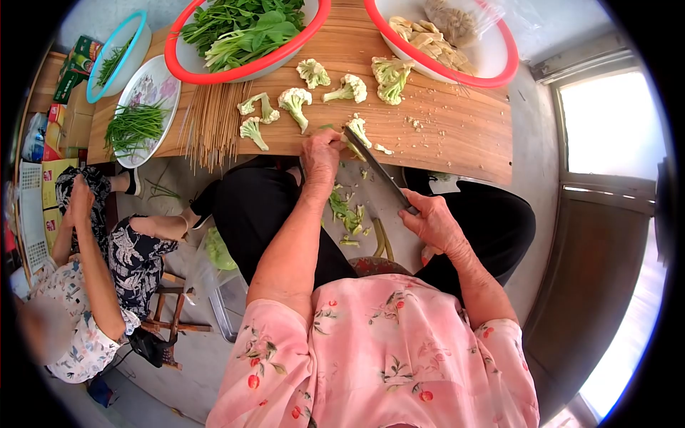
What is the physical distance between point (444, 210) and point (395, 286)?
0.136 m

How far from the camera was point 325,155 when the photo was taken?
1.169ft

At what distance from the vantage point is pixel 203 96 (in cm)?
40.5

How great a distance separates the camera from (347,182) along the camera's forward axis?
2.430 feet

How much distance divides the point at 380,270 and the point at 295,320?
29.0 cm

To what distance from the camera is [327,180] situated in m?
0.355

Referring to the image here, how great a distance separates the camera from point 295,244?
0.992ft

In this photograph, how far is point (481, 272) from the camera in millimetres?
284

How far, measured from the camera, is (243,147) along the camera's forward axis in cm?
43.1

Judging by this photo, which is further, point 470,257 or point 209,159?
point 209,159

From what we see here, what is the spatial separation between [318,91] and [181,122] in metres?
0.363

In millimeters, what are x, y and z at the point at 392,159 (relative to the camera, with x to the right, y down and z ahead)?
(112, -110, 435)

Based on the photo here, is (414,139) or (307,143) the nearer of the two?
(307,143)

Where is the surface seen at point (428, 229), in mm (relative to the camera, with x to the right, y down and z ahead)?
(135, 24, 310)

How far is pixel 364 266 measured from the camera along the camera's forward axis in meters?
0.483

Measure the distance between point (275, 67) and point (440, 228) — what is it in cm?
44.8

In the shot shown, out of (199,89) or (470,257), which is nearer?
(470,257)

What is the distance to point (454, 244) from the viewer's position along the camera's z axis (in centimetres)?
29.0

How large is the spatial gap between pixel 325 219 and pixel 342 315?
50.6 centimetres

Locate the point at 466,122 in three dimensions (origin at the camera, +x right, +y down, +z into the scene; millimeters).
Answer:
(302, -212, 419)

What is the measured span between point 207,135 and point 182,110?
13.9cm
